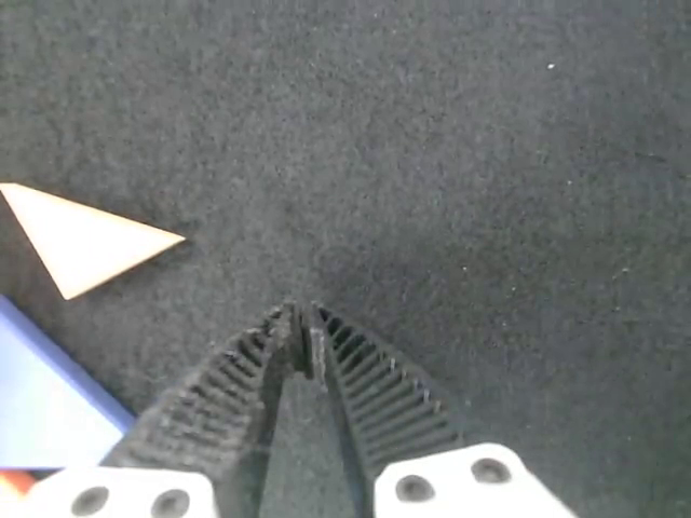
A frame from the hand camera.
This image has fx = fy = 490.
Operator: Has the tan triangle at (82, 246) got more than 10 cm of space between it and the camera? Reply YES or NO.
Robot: YES
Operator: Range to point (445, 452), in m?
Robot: 0.079 m or so.
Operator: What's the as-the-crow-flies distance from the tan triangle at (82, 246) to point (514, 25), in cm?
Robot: roughly 13.2 cm
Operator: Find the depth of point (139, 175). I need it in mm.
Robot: Point (139, 175) sits about 138 mm away.
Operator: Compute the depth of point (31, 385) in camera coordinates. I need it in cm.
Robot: It's roughly 13.4 cm from the lens.
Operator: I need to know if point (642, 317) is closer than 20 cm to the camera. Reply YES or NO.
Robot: YES
